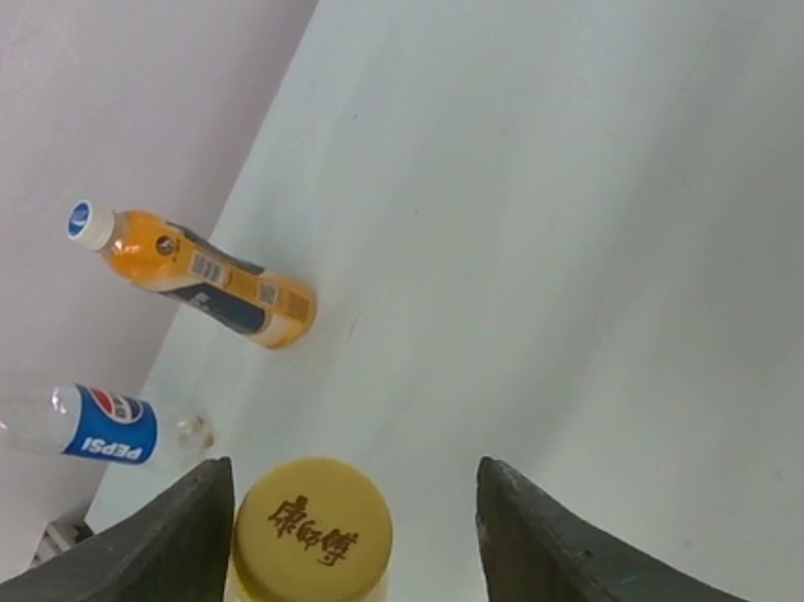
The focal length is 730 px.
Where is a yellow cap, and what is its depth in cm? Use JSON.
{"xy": [311, 550], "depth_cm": 13.7}
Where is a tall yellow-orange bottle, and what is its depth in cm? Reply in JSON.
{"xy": [157, 255], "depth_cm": 52.2}
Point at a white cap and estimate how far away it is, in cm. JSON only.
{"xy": [92, 223], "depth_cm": 49.6}
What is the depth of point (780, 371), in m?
0.410
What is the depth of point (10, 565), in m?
0.828
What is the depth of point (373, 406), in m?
0.587
